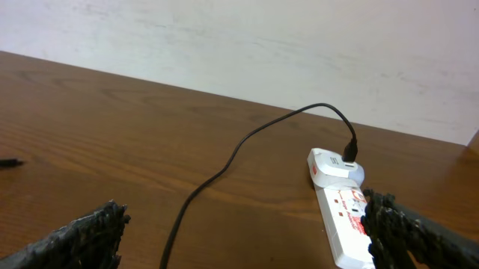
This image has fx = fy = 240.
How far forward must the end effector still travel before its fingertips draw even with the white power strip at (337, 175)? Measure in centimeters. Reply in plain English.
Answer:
Only counting the approach direction, the white power strip at (337, 175) is forward of the fingertip plane by 20.3 centimeters.
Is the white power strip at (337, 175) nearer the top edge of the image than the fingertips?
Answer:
Yes.
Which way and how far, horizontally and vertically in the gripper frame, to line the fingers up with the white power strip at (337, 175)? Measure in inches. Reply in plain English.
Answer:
To line the gripper up with the white power strip at (337, 175) in its own frame, it should move 5.3 inches right and 4.6 inches down.
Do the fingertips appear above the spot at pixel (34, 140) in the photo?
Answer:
No.
